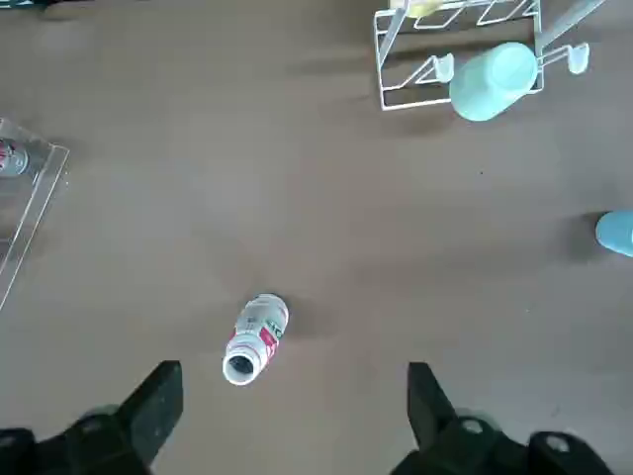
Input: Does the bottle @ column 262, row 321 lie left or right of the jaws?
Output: left
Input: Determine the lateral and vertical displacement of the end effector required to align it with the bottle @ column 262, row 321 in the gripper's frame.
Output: left: 67mm, down: 89mm
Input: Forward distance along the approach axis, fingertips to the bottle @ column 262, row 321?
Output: 317mm
